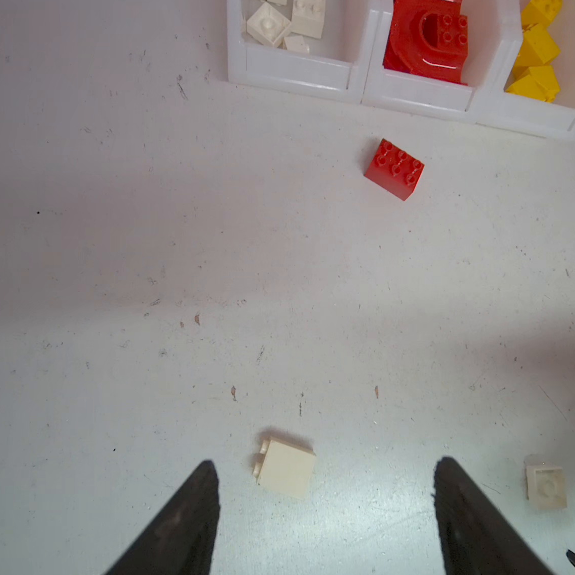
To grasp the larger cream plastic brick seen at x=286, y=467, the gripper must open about 4.5 cm.
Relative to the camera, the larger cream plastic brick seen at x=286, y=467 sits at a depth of 25.9 cm.
